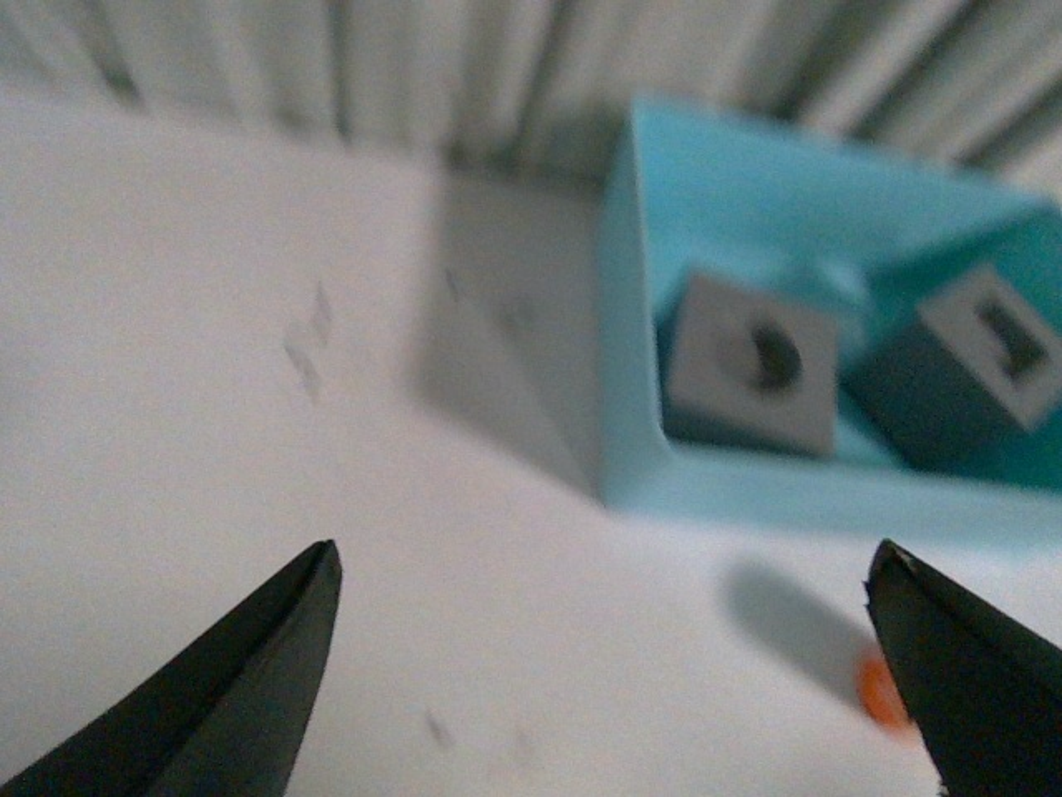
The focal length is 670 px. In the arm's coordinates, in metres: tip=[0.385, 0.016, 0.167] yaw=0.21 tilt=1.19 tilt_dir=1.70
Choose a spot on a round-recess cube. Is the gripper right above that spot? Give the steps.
Round-recess cube: pixel (757, 362)
Spot straight below the gripper: (422, 790)
Error right in the picture ≈ 0.155 m
Error up in the picture ≈ 0.203 m
Picture right, in the arm's axes = (cos(yaw), sin(yaw)) = (cos(0.21), sin(0.21)) = (0.978, 0.208)
Picture up, in the arm's axes = (-sin(yaw), cos(yaw)) = (-0.208, 0.978)
Move = error right × picture right + error up × picture up = 0.155 × (0.978, 0.208) + 0.203 × (-0.208, 0.978) = (0.109, 0.231) m
New position = tip + move = (0.385, 0.016) + (0.109, 0.231) = (0.494, 0.247) m
Length of the move = √(0.109² + 0.231²) = 0.255 m
Lined up (within 0.02 m)? 0.255 ≥ 0.02, so no
